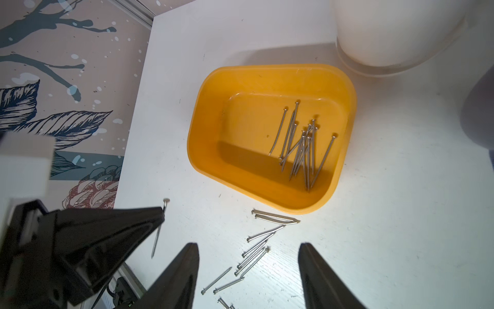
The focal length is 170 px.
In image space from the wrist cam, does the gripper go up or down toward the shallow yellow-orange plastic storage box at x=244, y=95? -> up
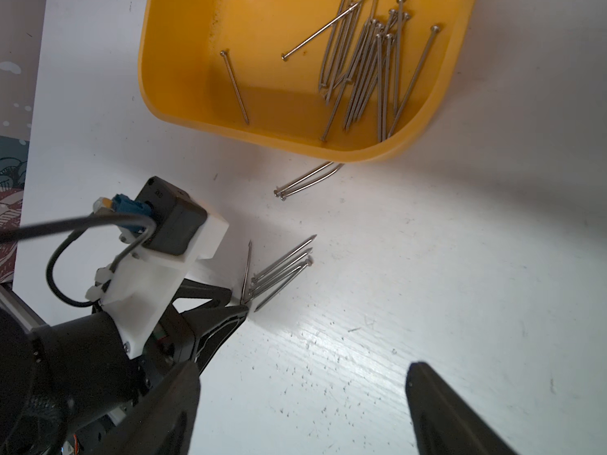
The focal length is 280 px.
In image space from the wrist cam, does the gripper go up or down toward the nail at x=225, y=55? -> up
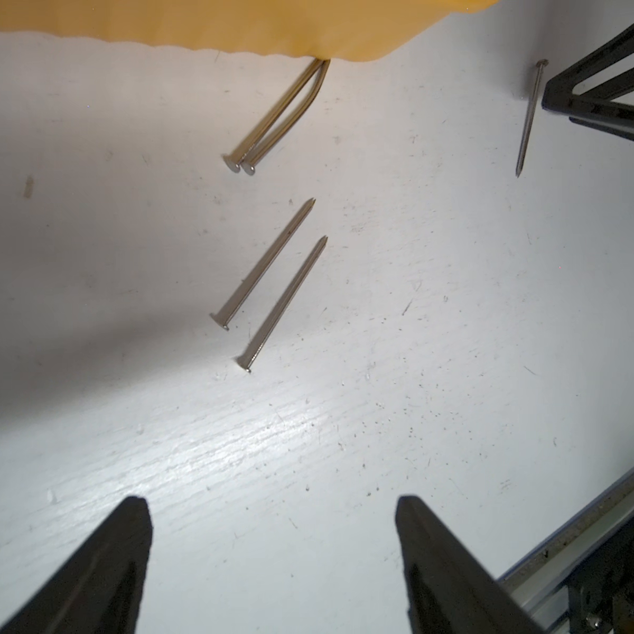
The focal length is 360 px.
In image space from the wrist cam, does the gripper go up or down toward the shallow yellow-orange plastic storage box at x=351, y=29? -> up
